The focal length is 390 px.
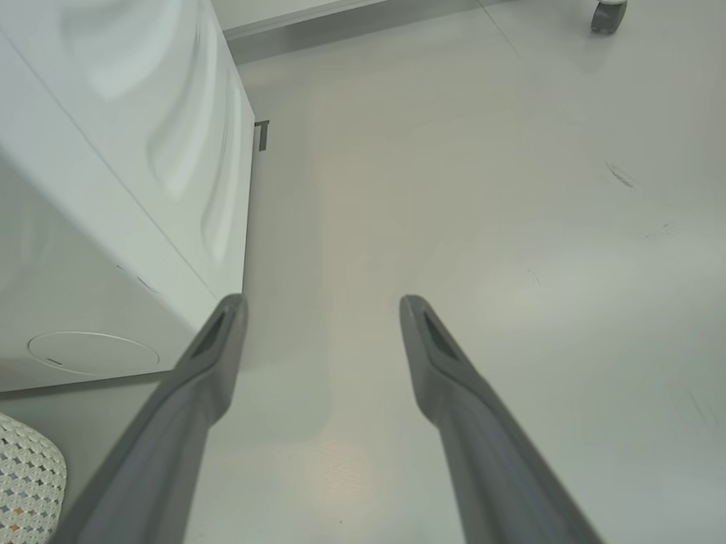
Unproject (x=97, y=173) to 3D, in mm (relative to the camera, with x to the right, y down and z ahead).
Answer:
(-164, -62, 224)

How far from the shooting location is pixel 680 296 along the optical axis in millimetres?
417

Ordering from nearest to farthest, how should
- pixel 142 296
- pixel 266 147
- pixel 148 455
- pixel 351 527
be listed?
pixel 148 455 → pixel 142 296 → pixel 351 527 → pixel 266 147

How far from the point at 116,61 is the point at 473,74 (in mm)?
624

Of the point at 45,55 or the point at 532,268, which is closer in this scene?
the point at 45,55

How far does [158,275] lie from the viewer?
0.279 metres

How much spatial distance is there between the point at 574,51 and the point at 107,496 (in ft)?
2.923

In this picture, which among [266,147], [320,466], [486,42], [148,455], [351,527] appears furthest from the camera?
[486,42]

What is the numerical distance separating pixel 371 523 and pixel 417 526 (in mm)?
38

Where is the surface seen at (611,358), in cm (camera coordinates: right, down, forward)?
(22.9, 8.1, 38.7)

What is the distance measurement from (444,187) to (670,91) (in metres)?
0.369

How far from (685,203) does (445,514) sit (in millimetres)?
444

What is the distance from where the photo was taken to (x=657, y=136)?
0.571m

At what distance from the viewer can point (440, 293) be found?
0.456 meters

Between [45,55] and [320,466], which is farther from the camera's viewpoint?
[320,466]

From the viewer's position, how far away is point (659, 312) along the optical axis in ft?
1.346

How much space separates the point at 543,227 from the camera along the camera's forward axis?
0.498 m

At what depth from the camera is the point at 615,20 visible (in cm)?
73.5

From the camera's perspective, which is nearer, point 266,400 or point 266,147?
point 266,400

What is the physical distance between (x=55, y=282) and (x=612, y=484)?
0.448 m

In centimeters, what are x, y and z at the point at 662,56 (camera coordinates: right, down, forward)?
(47.1, -34.0, 68.9)

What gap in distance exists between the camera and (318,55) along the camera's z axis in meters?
0.899

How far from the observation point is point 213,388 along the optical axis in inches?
3.16
